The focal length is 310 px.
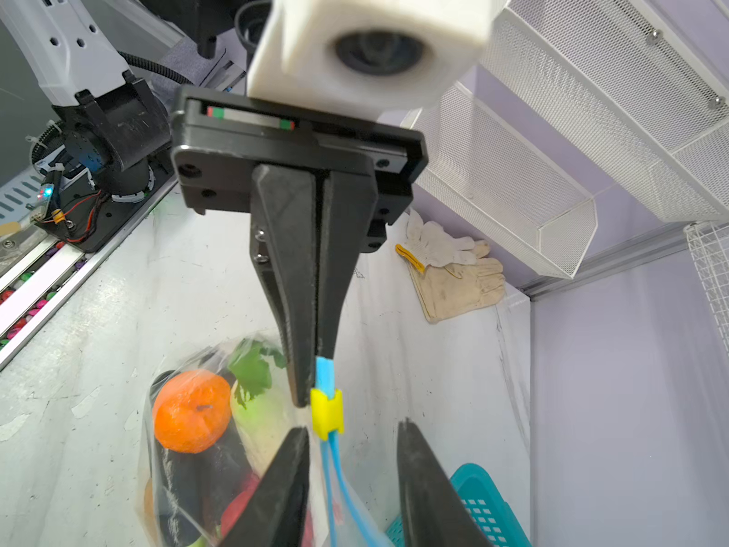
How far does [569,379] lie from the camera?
0.598 meters

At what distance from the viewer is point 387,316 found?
0.520 m

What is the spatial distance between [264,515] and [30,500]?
376 mm

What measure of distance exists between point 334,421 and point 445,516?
0.053m

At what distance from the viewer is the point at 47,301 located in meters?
0.323

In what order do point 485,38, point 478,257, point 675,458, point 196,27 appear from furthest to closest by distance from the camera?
1. point 478,257
2. point 675,458
3. point 196,27
4. point 485,38

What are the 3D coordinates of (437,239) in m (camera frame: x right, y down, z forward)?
(0.146, -0.065, 0.628)

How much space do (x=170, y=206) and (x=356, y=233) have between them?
1.337ft

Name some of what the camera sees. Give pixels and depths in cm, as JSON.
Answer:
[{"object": "zipper", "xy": [328, 415], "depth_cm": 10.7}]

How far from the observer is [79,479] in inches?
11.24

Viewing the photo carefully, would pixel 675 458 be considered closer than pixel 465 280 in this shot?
Yes

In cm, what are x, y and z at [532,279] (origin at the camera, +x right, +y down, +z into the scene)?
(38.6, 1.1, 72.7)

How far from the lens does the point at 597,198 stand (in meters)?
0.526

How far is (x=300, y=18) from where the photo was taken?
6.0 cm

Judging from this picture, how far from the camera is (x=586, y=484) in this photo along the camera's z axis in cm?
49.7

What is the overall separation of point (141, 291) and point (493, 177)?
0.554 metres

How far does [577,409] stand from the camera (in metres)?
0.562

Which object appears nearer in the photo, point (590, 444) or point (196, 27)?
point (196, 27)
